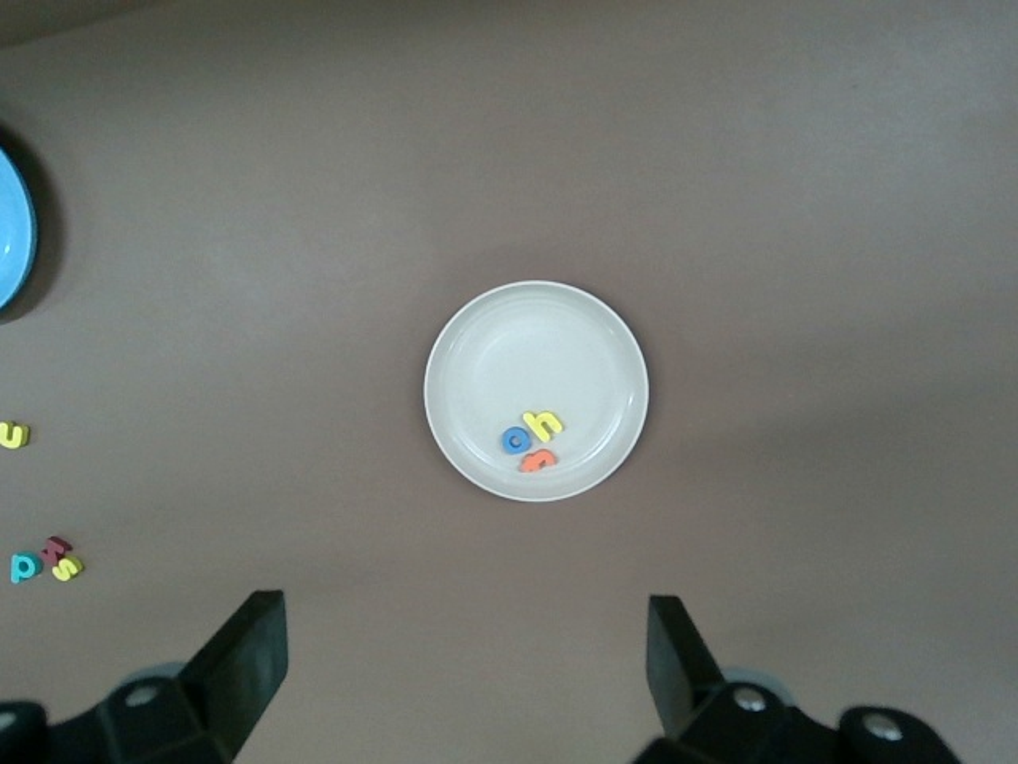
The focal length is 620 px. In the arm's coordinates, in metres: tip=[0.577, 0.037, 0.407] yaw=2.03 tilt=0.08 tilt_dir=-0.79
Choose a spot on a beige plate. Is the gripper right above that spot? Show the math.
Beige plate: pixel (525, 350)
Going straight down, the gripper lands at: (529, 387)
Offset right in the picture: about -0.003 m
Offset up in the picture: about 0.034 m
Picture right, in the arm's axes = (cos(yaw), sin(yaw)) = (cos(2.03), sin(2.03)) = (-0.443, 0.896)
Picture up, in the arm's axes = (-sin(yaw), cos(yaw)) = (-0.896, -0.443)
Move = offset right * picture right + offset up * picture up = -0.003 * (-0.443, 0.896) + 0.034 * (-0.896, -0.443) = (-0.029, -0.018) m
Goal = tip + move = (0.577, 0.037) + (-0.029, -0.018) = (0.548, 0.019) m
Distance to move = sqrt((-0.029)^2 + (-0.018)^2) = 0.034 m
Lined up (within 0.02 m)? 0.034 >= 0.02, so no
